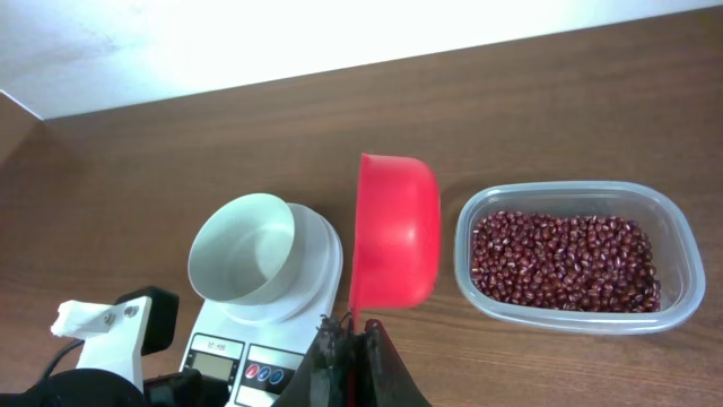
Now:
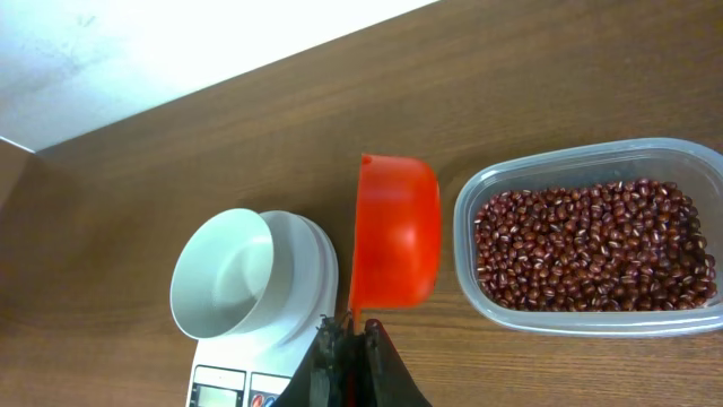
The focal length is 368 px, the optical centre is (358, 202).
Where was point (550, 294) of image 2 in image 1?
[530, 296]
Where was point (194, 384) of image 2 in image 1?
[191, 351]
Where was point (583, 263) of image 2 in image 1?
[559, 275]
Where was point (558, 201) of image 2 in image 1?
[544, 224]
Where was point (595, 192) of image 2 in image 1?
[574, 221]
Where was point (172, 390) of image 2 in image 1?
[163, 358]
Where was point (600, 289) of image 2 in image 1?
[570, 298]
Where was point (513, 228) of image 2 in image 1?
[505, 241]
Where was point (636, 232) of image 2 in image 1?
[603, 256]
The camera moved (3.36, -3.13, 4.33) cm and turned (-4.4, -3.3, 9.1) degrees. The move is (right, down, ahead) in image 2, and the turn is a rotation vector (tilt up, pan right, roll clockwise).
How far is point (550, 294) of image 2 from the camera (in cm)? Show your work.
In image 1: (530, 296)
Lens distortion: small
Without the rotation = (530, 296) rotated by (4.4, 3.3, -9.1) degrees = (565, 239)
Shift in y = 239 − 294 = -55 px
Pixels from centre = 239 − 202 = 37 px
Depth = (focal length × move down − pixels from centre × move ahead) / shift = (368 × (-3.13) − 37 × 4.33) / (-55) = (-1151.84 − 160.21) / (-55) = -1312.05 / (-55) = 23.9 cm
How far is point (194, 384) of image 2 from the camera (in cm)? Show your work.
In image 1: (191, 351)
Lens distortion: small
Without the rotation = (191, 351) rotated by (4.4, 3.3, -9.1) degrees = (242, 338)
Shift in x = 242 − 194 = 48 px
Pixels from centre = 242 − 358 = -116 px
Depth = (focal length × move right − pixels from centre × move ahead) / shift = (368 × 3.36 − (-116) × 4.33) / 48 = (1236.48 − (-502.28)) / 48 = 1738.76 / 48 = 36.2 cm
